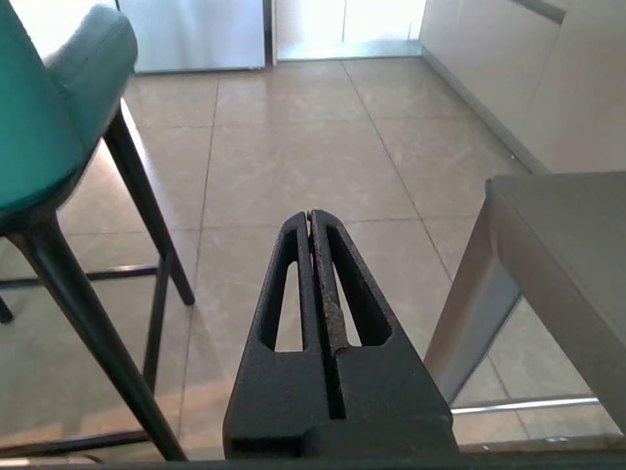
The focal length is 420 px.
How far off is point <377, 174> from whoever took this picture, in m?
I'd estimate 1.356 m.
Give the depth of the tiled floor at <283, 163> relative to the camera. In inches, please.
The depth is 55.1 in.
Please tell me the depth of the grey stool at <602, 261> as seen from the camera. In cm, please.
Maybe 26.9 cm.
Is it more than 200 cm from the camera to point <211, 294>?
No
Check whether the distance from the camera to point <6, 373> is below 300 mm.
No
